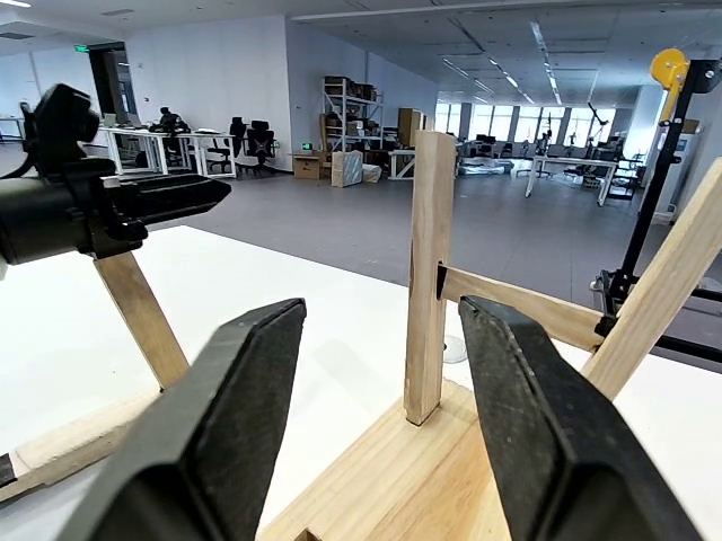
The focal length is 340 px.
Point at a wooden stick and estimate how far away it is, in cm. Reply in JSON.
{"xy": [434, 149], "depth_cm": 21.6}
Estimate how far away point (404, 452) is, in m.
0.250
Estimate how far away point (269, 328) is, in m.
0.077
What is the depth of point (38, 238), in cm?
20.6
